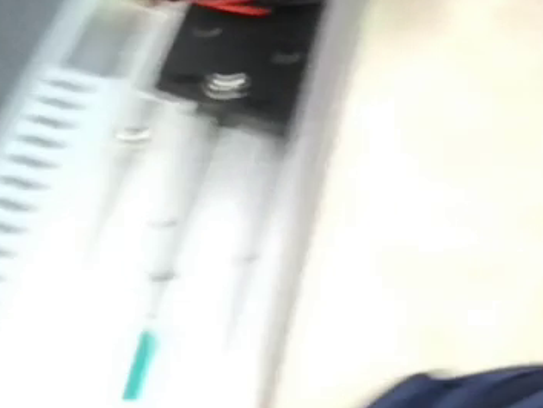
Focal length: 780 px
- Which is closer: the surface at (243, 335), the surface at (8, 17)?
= surface at (243, 335)
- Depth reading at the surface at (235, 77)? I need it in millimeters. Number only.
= 347
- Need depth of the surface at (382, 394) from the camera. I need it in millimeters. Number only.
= 277
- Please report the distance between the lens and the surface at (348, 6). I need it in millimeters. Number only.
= 399
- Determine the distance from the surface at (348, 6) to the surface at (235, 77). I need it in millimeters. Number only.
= 89
